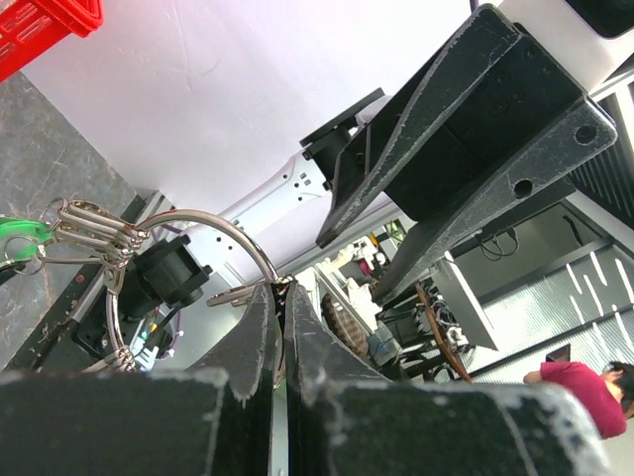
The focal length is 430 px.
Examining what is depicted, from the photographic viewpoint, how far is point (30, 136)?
23.43 inches

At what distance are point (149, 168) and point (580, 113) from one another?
0.749m

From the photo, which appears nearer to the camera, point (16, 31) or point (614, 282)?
point (16, 31)

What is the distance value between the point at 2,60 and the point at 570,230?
5405 millimetres

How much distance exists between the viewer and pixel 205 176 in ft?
2.679

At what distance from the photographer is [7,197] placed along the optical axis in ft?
1.658

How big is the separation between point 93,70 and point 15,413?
812mm

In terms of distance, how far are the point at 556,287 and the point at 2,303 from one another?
5.070 m

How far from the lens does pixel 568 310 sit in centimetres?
445.9

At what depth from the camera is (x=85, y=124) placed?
0.737 m

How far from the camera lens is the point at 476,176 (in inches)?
8.52

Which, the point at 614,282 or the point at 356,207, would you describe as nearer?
the point at 356,207

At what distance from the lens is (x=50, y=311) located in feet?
1.588

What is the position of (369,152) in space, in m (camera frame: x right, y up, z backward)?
(0.026, 0.043, -0.219)

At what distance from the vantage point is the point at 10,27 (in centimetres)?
40.2

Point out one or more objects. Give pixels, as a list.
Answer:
- keyring (202, 221)

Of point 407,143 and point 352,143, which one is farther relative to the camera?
point 352,143

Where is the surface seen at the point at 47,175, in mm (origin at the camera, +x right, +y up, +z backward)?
(-388, 91, -585)
